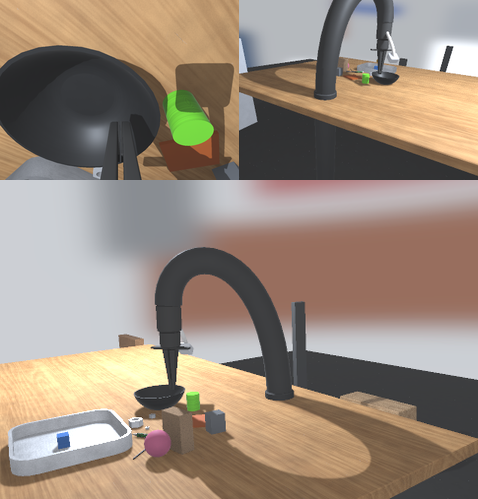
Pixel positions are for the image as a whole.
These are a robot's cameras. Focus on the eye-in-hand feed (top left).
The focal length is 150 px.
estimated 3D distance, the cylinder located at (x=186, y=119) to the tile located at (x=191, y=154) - 5 in
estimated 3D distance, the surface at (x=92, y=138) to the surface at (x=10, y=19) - 6 in
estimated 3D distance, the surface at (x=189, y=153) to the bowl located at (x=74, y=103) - 8 in
